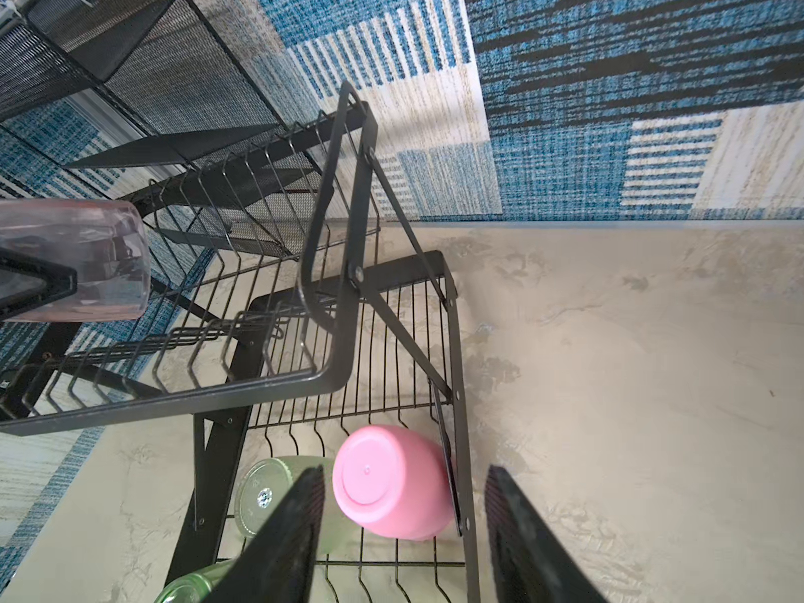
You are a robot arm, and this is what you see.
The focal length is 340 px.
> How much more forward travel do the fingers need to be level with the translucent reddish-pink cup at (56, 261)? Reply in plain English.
Counting only the direction the gripper points, the translucent reddish-pink cup at (56, 261) is ahead of the jaw tips by 14.6 cm.
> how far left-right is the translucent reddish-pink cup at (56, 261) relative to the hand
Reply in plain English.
The lateral offset of the translucent reddish-pink cup at (56, 261) from the gripper fingertips is 22.2 cm to the left.
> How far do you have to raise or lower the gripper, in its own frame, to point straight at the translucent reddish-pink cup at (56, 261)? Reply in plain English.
Viewed through the wrist-mounted camera, the translucent reddish-pink cup at (56, 261) is displaced vertically from the gripper's boresight by 0.9 cm up.
